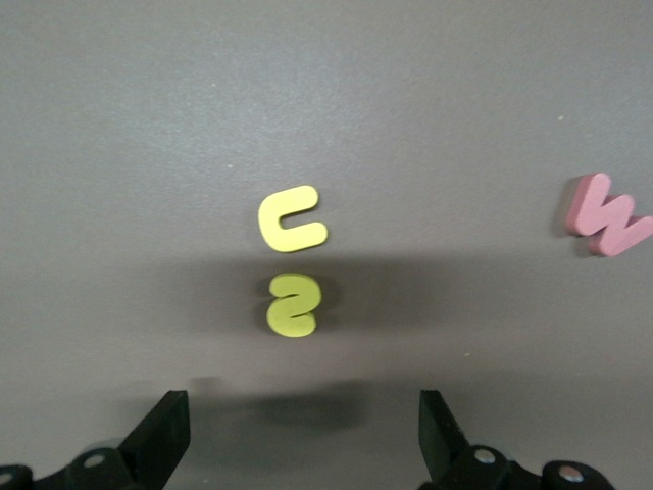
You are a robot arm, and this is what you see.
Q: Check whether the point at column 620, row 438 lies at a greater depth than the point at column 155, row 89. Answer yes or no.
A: yes
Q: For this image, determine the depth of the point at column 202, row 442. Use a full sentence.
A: The scene depth at the point at column 202, row 442 is 165 millimeters.
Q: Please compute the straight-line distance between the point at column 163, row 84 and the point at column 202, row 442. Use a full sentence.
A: Taking depth into account, the point at column 163, row 84 and the point at column 202, row 442 are 145 millimeters apart.
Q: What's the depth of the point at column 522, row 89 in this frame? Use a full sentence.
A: The photo places the point at column 522, row 89 at a depth of 157 millimeters.
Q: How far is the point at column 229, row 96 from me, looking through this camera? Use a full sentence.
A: The range from the camera to the point at column 229, row 96 is 151 millimeters.
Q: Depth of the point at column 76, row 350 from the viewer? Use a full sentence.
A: The depth of the point at column 76, row 350 is 158 millimeters.
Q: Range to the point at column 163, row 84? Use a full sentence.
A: From the lens, the point at column 163, row 84 is about 149 millimeters away.
